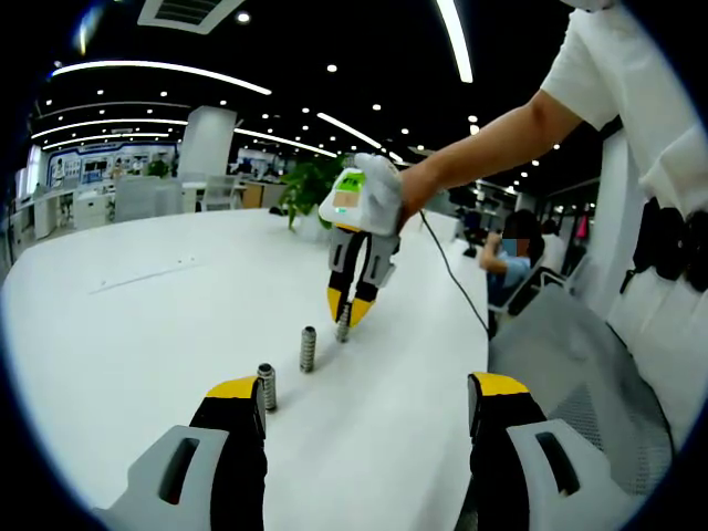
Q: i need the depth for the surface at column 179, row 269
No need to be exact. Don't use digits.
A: thirty-eight centimetres
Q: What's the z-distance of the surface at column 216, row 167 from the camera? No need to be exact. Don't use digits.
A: four hundred thirty-nine centimetres
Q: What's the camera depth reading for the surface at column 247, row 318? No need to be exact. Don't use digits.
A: thirty-two centimetres
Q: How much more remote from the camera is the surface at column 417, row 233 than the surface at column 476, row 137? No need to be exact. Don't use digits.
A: one hundred twenty centimetres
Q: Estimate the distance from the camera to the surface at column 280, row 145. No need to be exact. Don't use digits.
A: five hundred fifty-six centimetres
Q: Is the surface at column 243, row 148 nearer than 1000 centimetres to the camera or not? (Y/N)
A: Y
